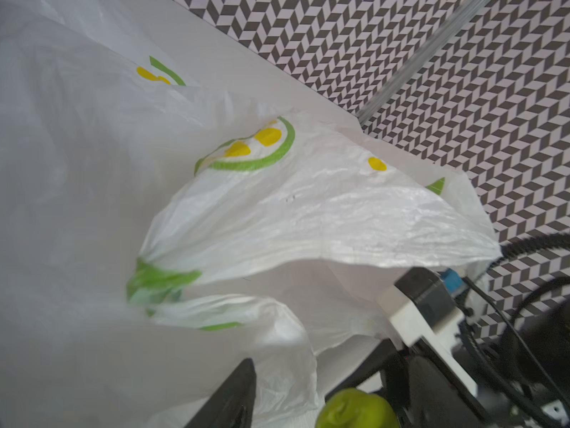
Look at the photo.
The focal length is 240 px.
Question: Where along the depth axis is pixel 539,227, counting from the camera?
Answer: 19.2 in

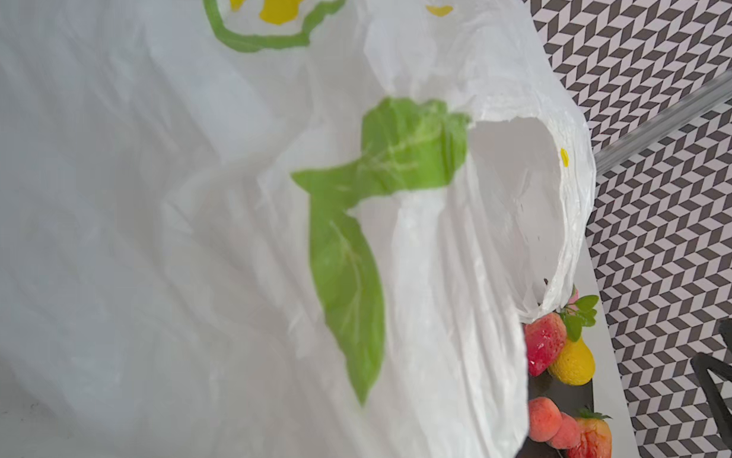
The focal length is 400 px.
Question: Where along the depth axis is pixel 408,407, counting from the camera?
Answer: 2.4 in

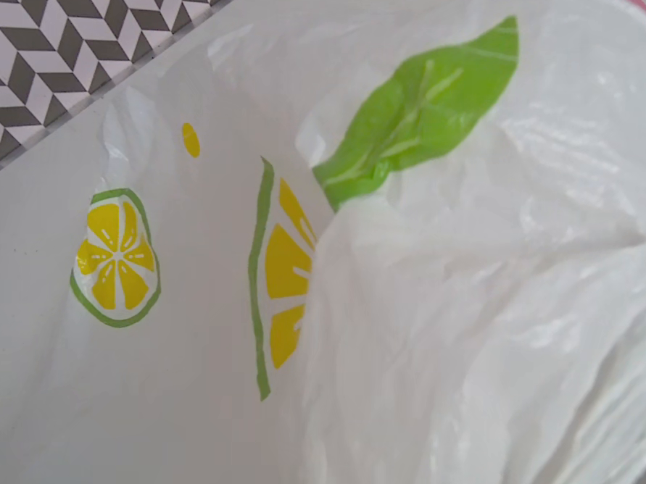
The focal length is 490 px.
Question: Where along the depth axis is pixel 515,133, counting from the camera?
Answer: 3.6 in

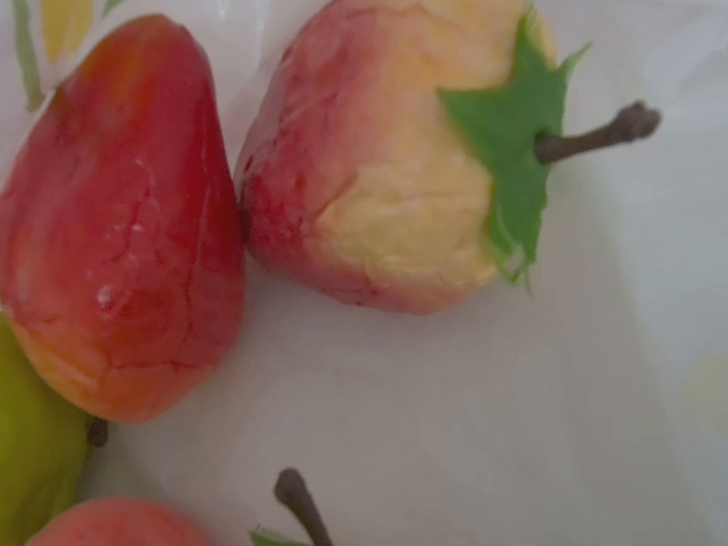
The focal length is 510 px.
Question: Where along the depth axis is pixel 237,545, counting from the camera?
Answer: 4.5 in

